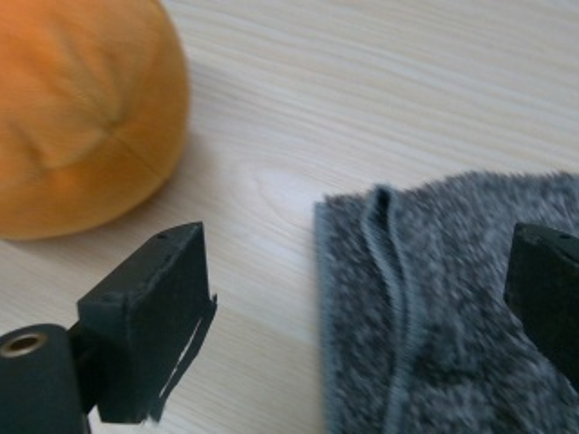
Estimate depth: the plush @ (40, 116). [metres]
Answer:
approx. 0.136 m
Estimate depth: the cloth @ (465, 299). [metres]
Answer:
approx. 0.145 m
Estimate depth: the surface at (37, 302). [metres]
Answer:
approx. 0.179 m
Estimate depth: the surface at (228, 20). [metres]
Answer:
approx. 0.272 m
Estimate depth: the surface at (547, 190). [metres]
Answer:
approx. 0.176 m
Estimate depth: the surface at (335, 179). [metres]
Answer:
approx. 0.205 m
